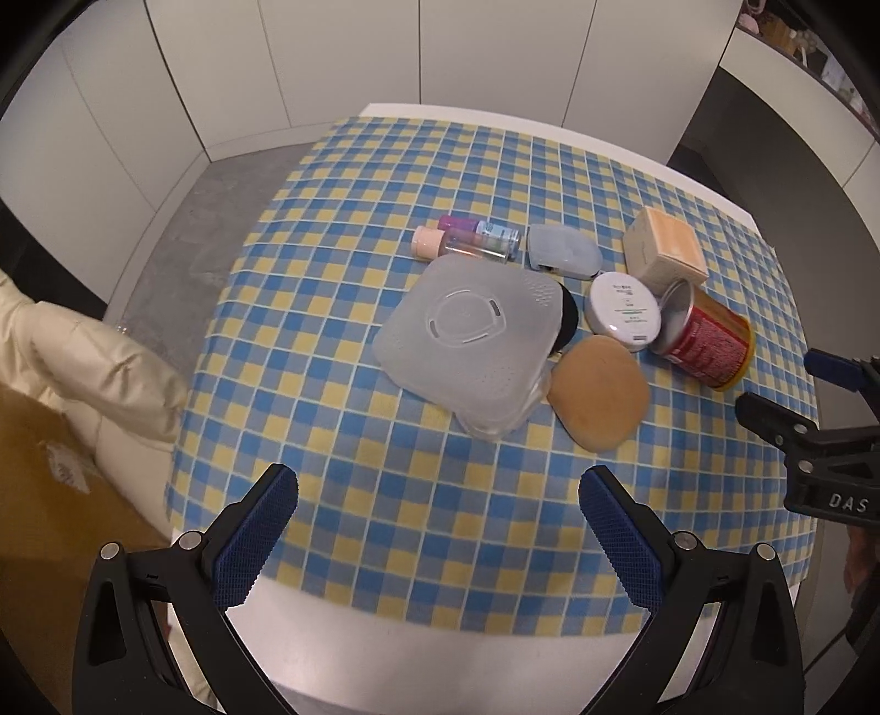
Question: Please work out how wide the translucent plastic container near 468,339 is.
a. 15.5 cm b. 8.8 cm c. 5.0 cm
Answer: b

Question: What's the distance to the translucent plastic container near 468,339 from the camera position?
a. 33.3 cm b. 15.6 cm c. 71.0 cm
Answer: b

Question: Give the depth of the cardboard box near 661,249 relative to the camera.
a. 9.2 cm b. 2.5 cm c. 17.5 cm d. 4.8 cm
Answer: c

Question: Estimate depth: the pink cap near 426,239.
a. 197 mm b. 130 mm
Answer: a

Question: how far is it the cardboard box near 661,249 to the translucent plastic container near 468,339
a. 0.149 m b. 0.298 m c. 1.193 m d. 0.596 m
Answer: a

